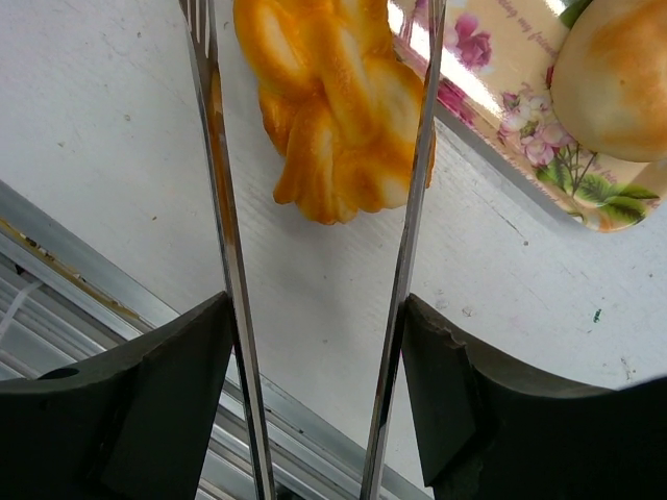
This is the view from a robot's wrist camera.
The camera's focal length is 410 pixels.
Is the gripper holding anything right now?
No, its fingers are open
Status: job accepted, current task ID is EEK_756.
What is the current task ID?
The current task ID is EEK_756.
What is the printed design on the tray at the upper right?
Pink flowers with green leaves
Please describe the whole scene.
A gripper with two long, thin metal fingers points over a scuffed white surface with two bread-like items. One is a lumpy, twisted shape near the fingers, and the other is round and sits on a decorated tray at the upper right. Metal framing runs along the lower left.
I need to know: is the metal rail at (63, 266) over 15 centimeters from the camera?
Yes
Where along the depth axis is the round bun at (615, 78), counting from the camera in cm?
15.4
